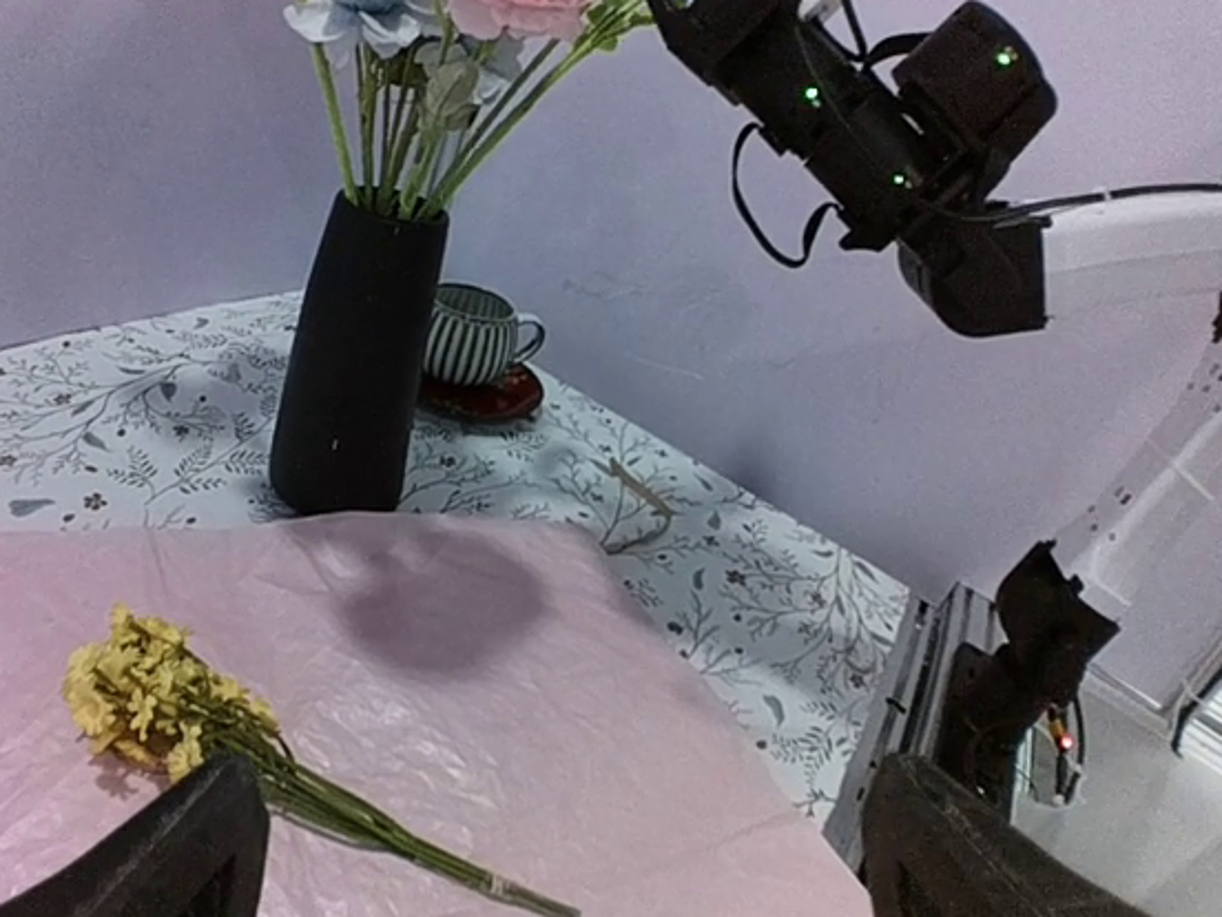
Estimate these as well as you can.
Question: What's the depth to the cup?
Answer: Roughly 66.2cm

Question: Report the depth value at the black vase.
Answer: Roughly 42.6cm

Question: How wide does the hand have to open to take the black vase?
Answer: Roughly 8.1cm

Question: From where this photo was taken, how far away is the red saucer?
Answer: Roughly 68.1cm

